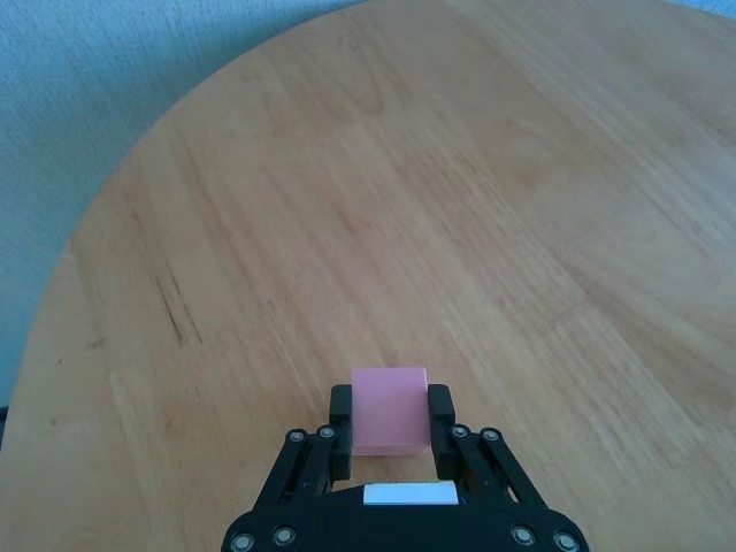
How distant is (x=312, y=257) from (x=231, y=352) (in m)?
0.064

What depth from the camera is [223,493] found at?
18.5 cm

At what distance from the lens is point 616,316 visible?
22.8 cm

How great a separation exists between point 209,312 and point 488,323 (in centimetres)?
13.8

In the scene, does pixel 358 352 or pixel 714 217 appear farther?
pixel 714 217

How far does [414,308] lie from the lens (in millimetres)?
228

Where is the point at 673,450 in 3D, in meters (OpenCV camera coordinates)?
(0.138, 0.075, 0.199)

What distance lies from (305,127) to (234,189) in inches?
2.49

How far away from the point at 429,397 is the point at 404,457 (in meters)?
0.038

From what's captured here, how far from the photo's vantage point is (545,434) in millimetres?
201

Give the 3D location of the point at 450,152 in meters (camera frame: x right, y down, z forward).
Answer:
(0.054, -0.079, 0.278)

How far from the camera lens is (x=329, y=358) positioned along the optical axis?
0.703ft

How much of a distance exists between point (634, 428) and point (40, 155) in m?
0.498

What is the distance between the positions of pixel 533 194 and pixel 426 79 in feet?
0.371

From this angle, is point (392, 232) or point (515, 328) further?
point (392, 232)

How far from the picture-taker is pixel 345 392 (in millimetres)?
176

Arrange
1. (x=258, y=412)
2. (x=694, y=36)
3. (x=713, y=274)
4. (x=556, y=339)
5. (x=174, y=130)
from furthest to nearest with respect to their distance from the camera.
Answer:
(x=694, y=36) → (x=174, y=130) → (x=713, y=274) → (x=556, y=339) → (x=258, y=412)

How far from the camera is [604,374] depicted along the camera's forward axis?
21.4 cm

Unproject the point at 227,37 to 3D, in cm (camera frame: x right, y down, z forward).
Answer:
(-10.7, -19.3, 35.5)

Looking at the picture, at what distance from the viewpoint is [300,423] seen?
0.200 meters

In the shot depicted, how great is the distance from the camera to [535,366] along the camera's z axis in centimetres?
21.5

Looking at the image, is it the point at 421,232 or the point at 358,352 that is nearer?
the point at 358,352

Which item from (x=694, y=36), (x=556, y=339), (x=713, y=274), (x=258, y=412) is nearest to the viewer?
(x=258, y=412)
